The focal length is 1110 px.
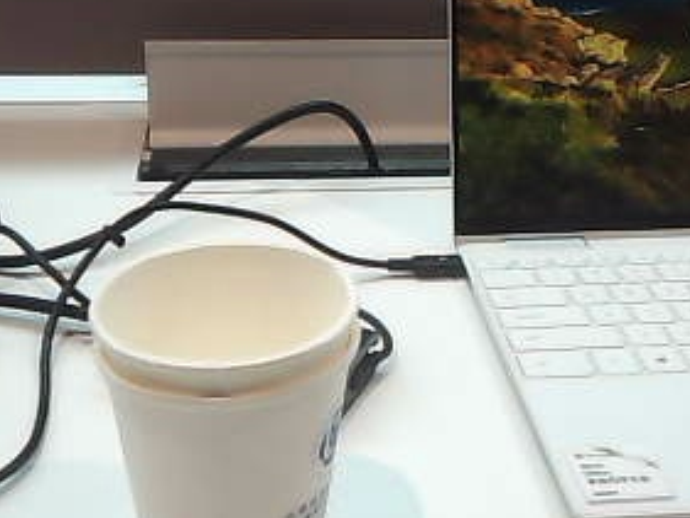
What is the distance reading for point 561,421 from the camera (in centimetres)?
41.0

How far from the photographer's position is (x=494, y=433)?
1.359 ft

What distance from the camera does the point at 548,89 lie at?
545 mm

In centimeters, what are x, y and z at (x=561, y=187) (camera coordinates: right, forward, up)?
(10.7, 55.0, 3.5)

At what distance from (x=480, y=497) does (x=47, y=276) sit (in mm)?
241

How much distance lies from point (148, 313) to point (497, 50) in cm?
28.1

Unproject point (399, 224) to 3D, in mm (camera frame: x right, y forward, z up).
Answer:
(28, 576, 18)

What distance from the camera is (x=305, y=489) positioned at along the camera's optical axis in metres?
0.31

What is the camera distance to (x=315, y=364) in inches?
11.38

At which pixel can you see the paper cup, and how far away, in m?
(229, 435), 0.289 m

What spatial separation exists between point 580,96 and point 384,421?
0.21m

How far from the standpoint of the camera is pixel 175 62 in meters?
0.69

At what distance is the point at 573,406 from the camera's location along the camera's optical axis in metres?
0.42

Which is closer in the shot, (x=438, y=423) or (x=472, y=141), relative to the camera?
(x=438, y=423)

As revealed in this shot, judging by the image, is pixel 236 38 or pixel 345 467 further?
pixel 236 38

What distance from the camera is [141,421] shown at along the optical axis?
0.29m

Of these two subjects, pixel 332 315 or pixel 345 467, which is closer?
pixel 332 315

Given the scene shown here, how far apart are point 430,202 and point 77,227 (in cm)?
18.6
